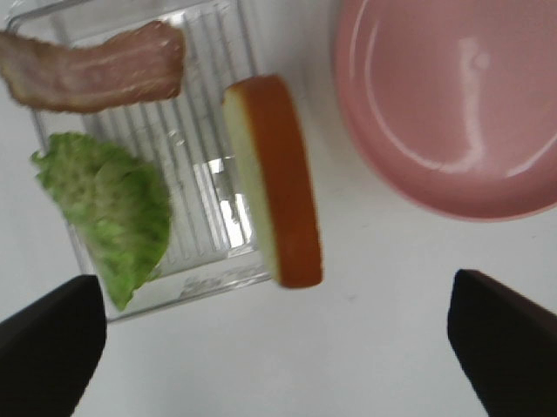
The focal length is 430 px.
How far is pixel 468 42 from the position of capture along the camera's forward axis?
28.5 centimetres

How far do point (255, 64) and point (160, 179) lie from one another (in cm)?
10.4

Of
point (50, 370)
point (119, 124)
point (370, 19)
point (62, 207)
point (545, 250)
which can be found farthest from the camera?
point (545, 250)

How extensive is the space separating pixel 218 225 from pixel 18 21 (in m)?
0.191

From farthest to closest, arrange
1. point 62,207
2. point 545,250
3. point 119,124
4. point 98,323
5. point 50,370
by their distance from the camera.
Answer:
point 545,250 → point 119,124 → point 62,207 → point 98,323 → point 50,370

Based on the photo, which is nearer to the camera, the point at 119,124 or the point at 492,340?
the point at 492,340

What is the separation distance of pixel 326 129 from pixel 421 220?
0.314 feet

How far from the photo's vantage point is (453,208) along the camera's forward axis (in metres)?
0.288

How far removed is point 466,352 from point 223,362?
0.245m

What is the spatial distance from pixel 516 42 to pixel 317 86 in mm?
134

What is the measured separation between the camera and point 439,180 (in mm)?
300

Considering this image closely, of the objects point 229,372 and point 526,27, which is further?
point 229,372

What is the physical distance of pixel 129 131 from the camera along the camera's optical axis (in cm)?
29.8

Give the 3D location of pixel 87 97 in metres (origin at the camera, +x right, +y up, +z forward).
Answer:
(-0.127, 0.074, 0.284)

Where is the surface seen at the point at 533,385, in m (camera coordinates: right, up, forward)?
(0.051, -0.035, 0.089)

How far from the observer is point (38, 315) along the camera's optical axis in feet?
0.306

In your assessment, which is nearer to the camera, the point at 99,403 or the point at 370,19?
the point at 370,19

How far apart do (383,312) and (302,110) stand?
160mm

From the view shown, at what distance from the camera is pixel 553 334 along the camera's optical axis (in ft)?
0.280

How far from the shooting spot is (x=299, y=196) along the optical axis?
0.172 m

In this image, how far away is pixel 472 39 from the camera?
28.5cm

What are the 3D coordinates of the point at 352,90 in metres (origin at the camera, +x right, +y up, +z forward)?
(0.049, 0.078, 0.282)

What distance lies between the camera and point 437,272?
12.60 inches
